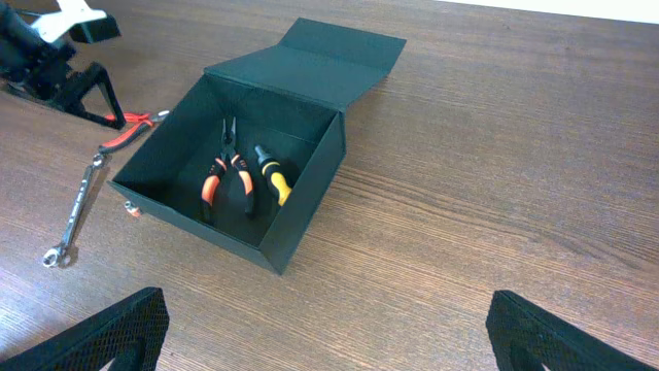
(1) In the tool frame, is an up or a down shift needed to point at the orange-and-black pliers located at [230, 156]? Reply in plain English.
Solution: In the end effector's frame, the vertical direction toward the orange-and-black pliers located at [230, 156] is down.
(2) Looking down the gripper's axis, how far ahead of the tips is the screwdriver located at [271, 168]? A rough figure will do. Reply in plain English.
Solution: In the gripper's forward direction, the gap from the tips to the screwdriver located at [271, 168] measures 12 in.
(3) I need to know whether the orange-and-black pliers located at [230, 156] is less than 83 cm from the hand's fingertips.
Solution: Yes
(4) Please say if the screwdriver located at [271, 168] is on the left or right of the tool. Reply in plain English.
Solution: Aligning the TCP with the screwdriver located at [271, 168] requires a shift to the left.
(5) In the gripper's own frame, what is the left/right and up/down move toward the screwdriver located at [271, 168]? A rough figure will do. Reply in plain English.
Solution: Aligning the claw with the screwdriver located at [271, 168] in gripper coordinates takes 3 in left and 3 in down.
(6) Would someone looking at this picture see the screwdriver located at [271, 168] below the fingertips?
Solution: No.
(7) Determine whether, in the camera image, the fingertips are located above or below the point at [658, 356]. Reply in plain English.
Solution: The fingertips appear above the point at [658, 356] in the camera image.
